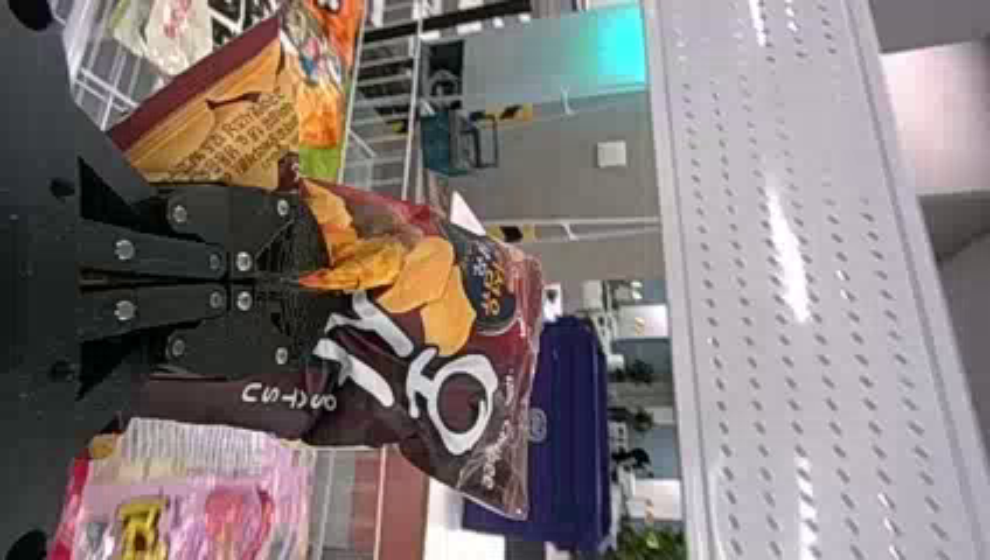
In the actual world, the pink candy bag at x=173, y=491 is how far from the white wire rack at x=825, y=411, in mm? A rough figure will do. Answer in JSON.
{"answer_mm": 426}

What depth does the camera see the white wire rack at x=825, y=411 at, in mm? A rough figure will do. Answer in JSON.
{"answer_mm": 364}

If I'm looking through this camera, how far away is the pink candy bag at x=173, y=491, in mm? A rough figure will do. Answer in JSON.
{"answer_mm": 280}

